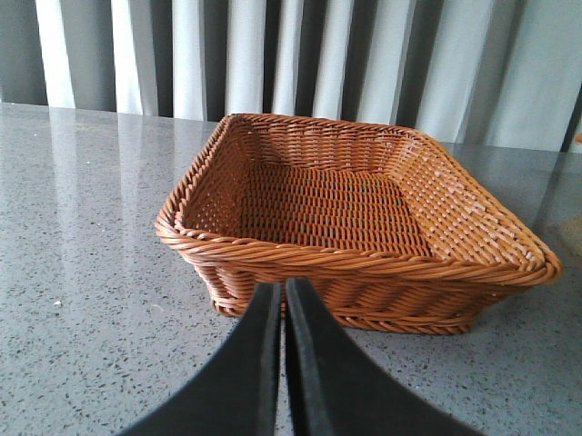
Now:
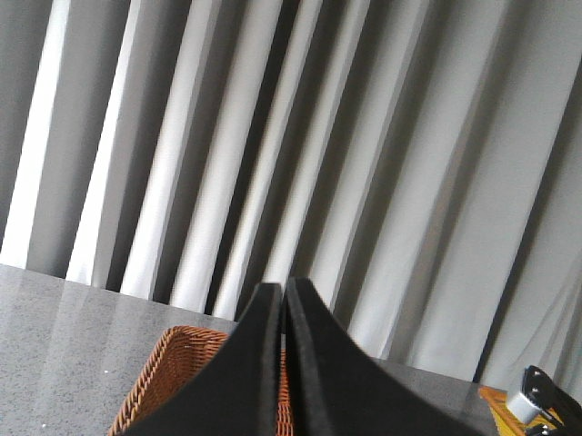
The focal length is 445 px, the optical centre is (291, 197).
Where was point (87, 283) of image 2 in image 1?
[139, 113]
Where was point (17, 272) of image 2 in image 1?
[68, 111]
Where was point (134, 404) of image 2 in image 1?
[206, 157]
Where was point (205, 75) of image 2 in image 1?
out of view
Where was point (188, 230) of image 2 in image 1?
[227, 39]
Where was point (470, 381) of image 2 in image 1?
[558, 150]
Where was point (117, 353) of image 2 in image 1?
[183, 155]
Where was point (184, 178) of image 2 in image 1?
out of view
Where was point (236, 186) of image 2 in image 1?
out of view
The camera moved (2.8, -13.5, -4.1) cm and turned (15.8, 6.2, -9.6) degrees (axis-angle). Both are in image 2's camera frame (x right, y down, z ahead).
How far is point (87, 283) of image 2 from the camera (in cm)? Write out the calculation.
In image 1: (139, 113)
Lens distortion: small
Without the rotation = (139, 113) rotated by (-15.8, -6.2, 9.6) degrees = (93, 207)
Shift in y = 207 - 283 = -76 px
Pixels from centre = 207 - 197 = 10 px
Depth = (focal length * move down - pixels from centre * move ahead) / shift = (445 * (-13.5) - 10 * (-4.1)) / (-76) = (-6007.5 - (-41)) / (-76) = -5966.5 / (-76) = 78.5 cm
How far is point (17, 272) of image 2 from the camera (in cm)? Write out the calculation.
In image 1: (68, 111)
Lens distortion: small
Without the rotation = (68, 111) rotated by (-15.8, -6.2, 9.6) degrees = (19, 192)
Shift in y = 192 - 272 = -80 px
Pixels from centre = 192 - 197 = -5 px
Depth = (focal length * move down - pixels from centre * move ahead) / shift = (445 * (-13.5) - (-5) * (-4.1)) / (-80) = (-6007.5 - 20.5) / (-80) = -6028 / (-80) = 75.3 cm
